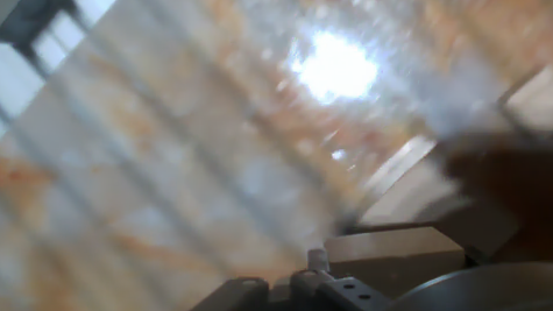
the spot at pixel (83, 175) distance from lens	37 centimetres
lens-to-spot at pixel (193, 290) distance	37 centimetres
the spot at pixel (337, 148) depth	33 centimetres
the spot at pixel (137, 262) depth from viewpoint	37 centimetres
